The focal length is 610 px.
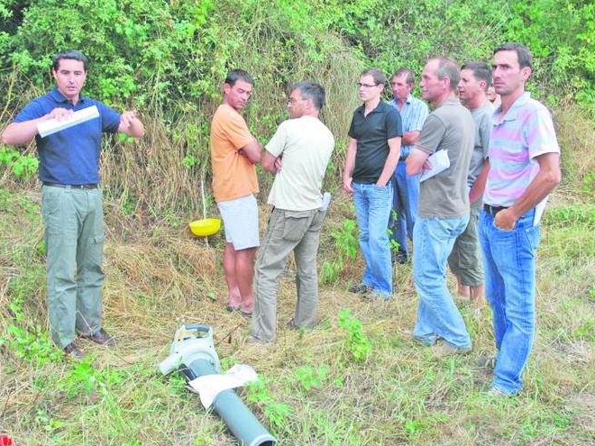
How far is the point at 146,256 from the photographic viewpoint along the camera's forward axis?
17.6 ft

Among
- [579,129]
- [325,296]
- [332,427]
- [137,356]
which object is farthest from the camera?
[579,129]

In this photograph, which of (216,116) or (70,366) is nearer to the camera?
(70,366)

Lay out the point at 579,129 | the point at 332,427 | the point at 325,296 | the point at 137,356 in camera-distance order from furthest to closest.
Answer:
the point at 579,129 > the point at 325,296 > the point at 137,356 > the point at 332,427

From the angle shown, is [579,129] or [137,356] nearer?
[137,356]

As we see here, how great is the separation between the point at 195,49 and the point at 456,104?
10.2ft

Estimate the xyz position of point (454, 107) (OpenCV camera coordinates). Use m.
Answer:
(1.05, -0.77, 4.06)

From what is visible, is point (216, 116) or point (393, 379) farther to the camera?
point (216, 116)

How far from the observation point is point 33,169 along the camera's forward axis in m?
5.05

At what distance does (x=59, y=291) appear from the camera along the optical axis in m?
3.99

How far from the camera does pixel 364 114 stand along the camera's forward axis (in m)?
5.50

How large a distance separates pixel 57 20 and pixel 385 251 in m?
3.61

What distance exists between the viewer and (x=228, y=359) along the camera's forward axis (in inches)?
163

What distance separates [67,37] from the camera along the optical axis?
554cm

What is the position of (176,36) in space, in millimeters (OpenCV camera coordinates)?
(-1185, -1824, 5882)

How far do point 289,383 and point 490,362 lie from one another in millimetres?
1423

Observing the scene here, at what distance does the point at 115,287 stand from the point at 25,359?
1314mm

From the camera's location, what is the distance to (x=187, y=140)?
611 cm

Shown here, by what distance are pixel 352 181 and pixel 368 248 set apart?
2.06ft

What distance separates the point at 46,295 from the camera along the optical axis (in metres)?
4.43

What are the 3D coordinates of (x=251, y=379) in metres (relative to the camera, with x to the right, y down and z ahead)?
(-0.28, 0.95, 3.68)

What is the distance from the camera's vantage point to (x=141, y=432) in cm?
327

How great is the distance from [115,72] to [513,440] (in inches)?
180
